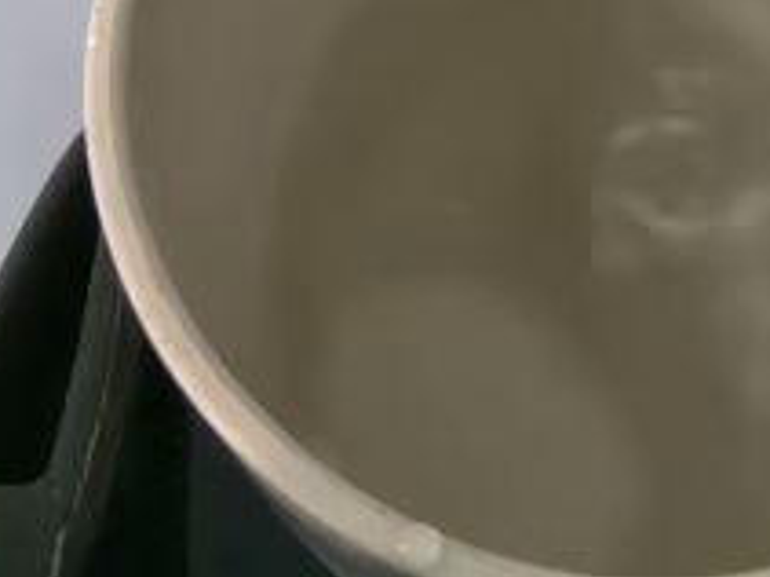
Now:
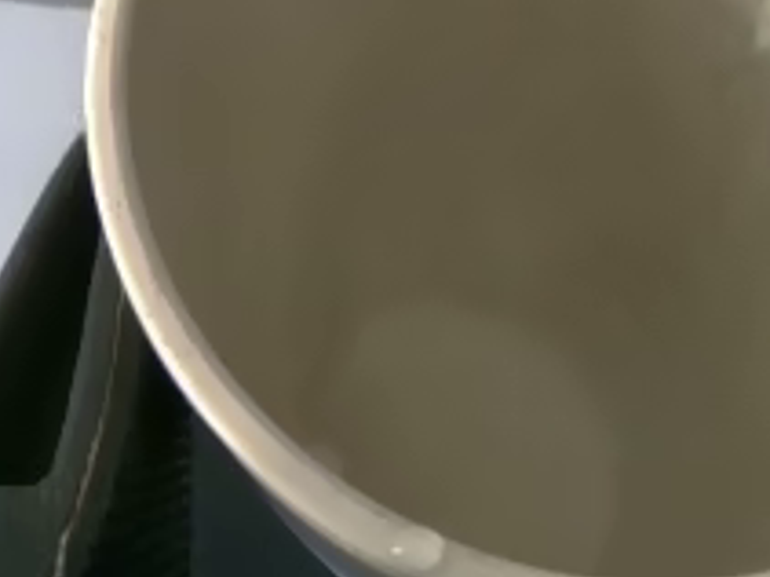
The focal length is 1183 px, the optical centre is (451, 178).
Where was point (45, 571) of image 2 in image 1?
on the gripper
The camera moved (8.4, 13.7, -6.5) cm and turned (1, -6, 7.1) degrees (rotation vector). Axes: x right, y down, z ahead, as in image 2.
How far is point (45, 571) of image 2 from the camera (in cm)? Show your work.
Same point in image 1: it moves with the camera, so can't triangulate
Depth ≈ 7.1 cm
